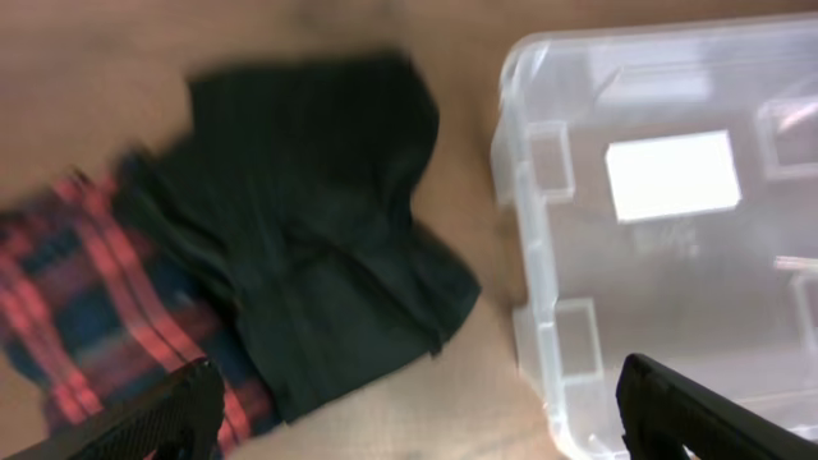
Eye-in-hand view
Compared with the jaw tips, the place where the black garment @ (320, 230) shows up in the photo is higher.
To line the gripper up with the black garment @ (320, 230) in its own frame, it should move 8 cm to the left and 8 cm down.
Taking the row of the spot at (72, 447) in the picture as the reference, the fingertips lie above it.
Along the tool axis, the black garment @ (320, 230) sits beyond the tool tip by 24 cm.
